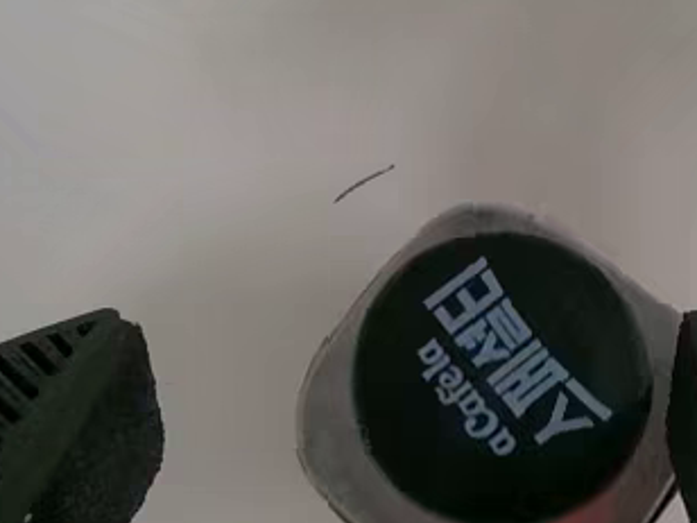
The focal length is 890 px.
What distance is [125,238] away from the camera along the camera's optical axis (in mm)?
300

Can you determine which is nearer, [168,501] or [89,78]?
[168,501]

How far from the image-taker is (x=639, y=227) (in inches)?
10.76

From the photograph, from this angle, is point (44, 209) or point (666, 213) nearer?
point (666, 213)

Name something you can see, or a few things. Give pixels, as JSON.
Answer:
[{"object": "round black cap", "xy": [503, 374]}]

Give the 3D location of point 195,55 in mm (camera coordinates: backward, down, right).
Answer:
(-311, -70, -51)

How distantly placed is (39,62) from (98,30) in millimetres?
23

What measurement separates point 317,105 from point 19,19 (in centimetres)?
11.2

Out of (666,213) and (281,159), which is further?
(281,159)

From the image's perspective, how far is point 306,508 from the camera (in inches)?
10.72

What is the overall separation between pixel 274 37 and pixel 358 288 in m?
0.09

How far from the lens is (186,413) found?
0.934ft

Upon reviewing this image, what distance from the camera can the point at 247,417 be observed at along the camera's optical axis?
281mm

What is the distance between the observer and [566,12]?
0.29 m

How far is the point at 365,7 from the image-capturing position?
305mm

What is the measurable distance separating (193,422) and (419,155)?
4.36 inches

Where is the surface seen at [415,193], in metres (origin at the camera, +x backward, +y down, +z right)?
(-0.288, -0.022, 0.022)

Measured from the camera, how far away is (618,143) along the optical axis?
280mm
